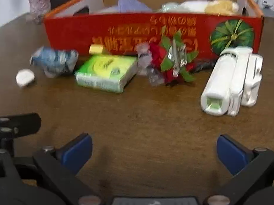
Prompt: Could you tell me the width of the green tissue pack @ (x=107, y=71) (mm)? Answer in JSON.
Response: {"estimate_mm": 73}

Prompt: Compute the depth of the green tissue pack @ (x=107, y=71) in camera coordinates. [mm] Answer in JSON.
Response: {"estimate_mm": 250}

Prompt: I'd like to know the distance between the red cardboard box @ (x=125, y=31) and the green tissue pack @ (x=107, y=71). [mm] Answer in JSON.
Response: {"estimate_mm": 70}

